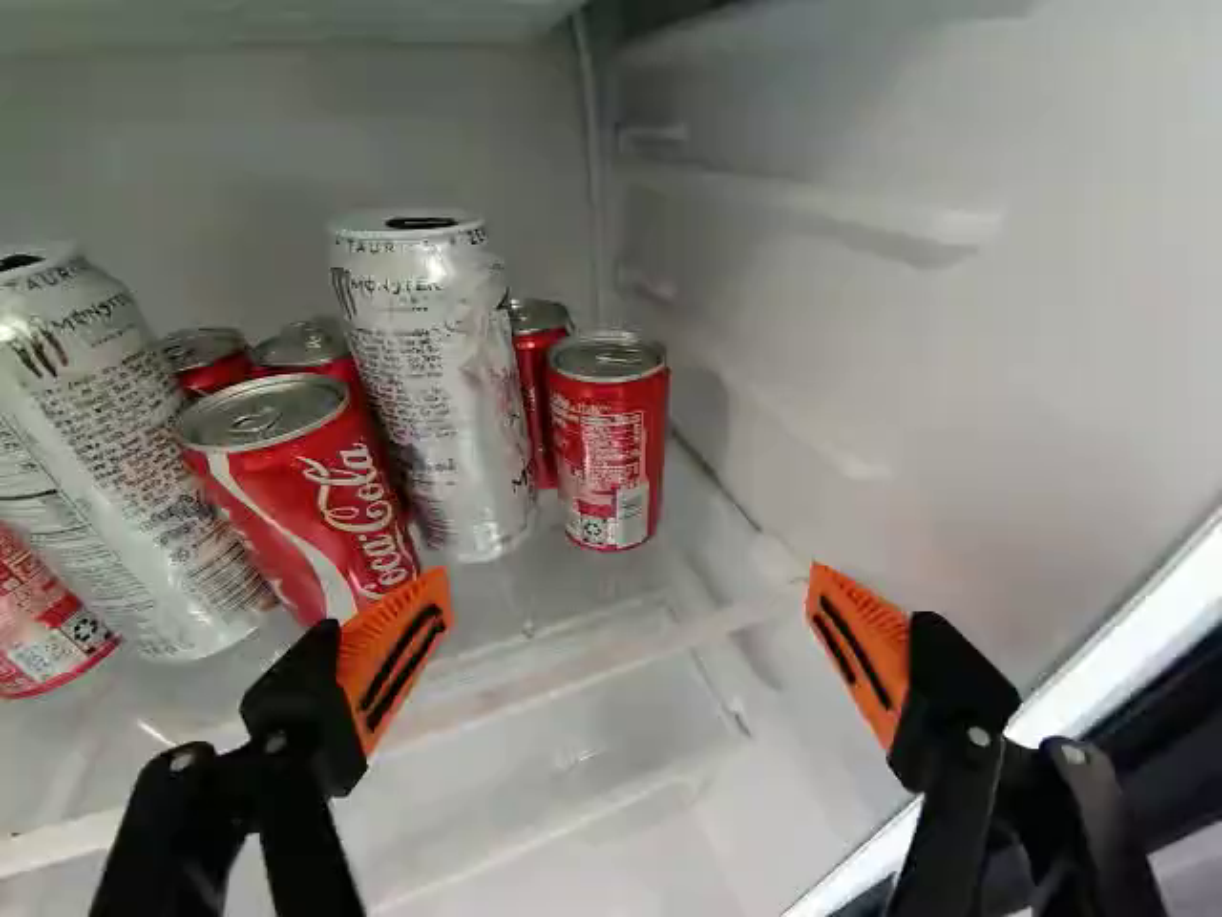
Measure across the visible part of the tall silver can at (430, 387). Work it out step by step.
Real size ≈ 6.0 cm
Edges: (371, 396), (518, 375)
Size in the image = sqrt((518 - 371)^2 + (396 - 375)^2) = 148 px
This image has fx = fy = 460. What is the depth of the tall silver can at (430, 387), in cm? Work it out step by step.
Depth = focal length * real size / size in the image = 460 * 6.0 / 148 = 18.6 cm
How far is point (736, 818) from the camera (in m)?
0.39
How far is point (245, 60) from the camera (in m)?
0.24
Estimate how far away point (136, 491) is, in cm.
15.0
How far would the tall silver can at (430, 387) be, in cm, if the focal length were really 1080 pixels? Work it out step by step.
Depth = focal length * real size / size in the image = 1080 * 6.0 / 148 = 43.8 cm
